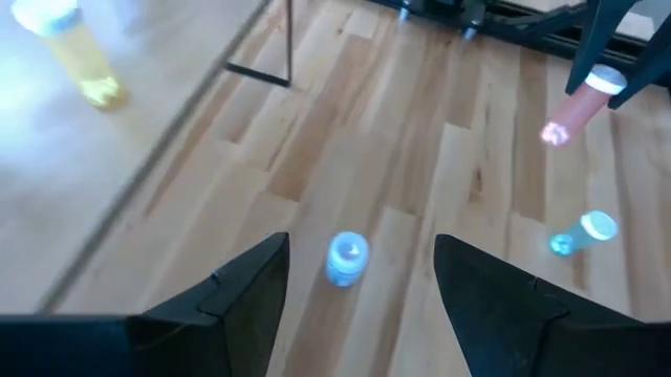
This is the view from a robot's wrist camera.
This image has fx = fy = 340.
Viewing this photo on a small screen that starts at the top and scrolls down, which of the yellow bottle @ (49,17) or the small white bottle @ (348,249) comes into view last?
the small white bottle
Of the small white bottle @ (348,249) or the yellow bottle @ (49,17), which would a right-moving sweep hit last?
the small white bottle
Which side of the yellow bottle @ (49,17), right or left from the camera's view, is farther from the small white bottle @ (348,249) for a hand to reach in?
left
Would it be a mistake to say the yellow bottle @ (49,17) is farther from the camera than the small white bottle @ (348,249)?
yes
